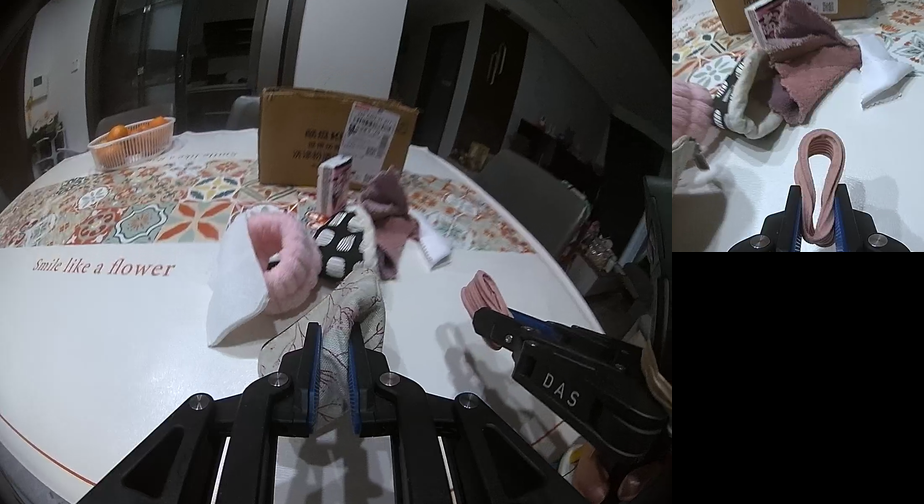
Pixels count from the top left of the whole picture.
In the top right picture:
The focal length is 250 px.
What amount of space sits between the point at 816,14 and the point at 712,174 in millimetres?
173

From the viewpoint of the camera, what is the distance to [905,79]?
0.238 meters

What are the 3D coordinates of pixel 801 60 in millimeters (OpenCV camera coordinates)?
(3, -65, 248)

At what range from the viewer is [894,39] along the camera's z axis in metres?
0.291

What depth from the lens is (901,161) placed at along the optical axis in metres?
0.179

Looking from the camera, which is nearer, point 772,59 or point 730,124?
point 730,124

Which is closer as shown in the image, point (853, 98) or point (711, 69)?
point (853, 98)

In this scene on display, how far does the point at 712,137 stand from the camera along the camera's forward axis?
227mm

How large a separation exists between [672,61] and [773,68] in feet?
0.825

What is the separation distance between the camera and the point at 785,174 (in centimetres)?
19.5

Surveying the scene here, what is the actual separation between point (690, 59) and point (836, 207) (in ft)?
1.199

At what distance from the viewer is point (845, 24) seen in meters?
0.340

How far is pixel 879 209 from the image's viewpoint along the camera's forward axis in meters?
0.159

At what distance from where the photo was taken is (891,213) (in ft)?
0.508

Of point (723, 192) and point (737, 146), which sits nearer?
point (723, 192)

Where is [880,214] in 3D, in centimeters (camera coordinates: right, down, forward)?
(5.4, 6.0, 15.6)

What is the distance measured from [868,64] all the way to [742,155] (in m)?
0.145
